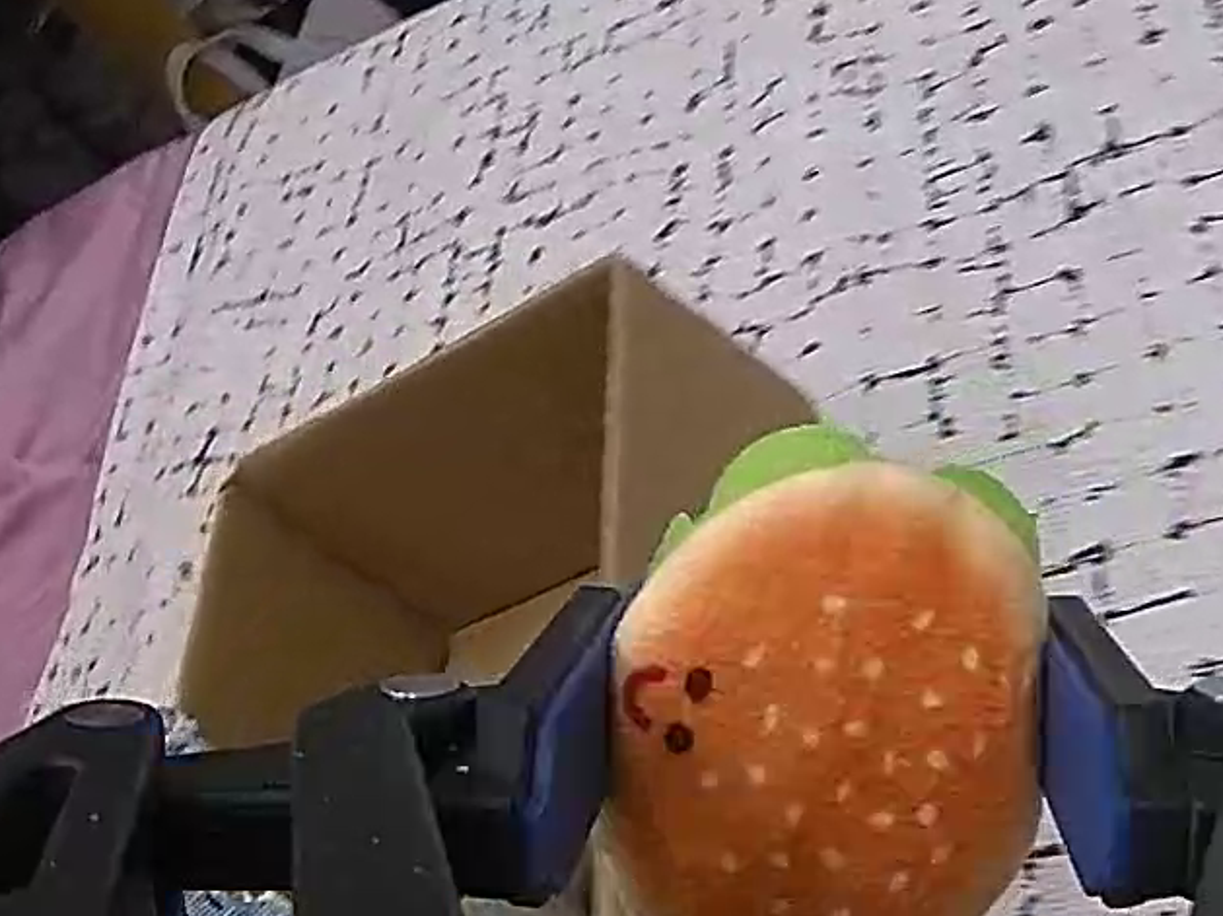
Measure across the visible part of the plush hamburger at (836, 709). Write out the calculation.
Actual span: about 3.5 cm
Edges: (615, 699), (1035, 718)
Span in the image = sqrt((1035 - 615)^2 + (718 - 699)^2) = 420 px
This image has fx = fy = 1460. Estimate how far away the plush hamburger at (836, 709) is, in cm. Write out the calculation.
Depth = focal length * actual span / span in the image = 1460 * 3.5 / 420 = 12.2 cm
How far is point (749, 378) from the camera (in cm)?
35.3
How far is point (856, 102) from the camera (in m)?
0.525
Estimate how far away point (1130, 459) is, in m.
0.368
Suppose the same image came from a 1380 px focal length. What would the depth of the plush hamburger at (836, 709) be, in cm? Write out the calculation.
Depth = focal length * actual span / span in the image = 1380 * 3.5 / 420 = 11.5 cm
